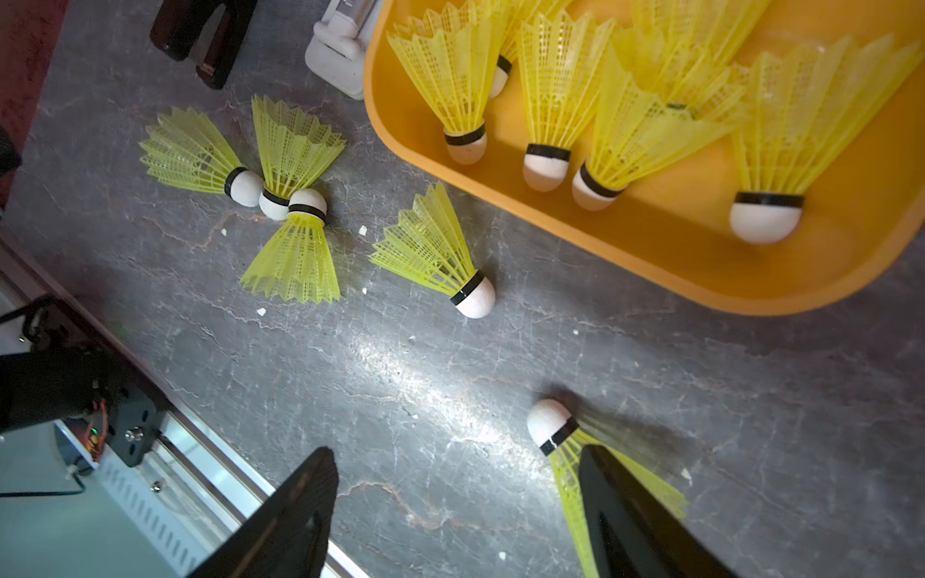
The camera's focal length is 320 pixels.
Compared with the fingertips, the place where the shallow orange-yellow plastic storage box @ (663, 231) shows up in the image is higher.
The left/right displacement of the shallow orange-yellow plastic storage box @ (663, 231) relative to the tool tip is 12.1 cm to the right.
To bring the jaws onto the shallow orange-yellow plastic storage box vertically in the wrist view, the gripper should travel 2.7 cm up.
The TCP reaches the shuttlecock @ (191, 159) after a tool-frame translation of 20.7 cm to the left, 5.6 cm up and 19.9 cm forward.
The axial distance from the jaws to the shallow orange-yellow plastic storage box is 12.3 cm.
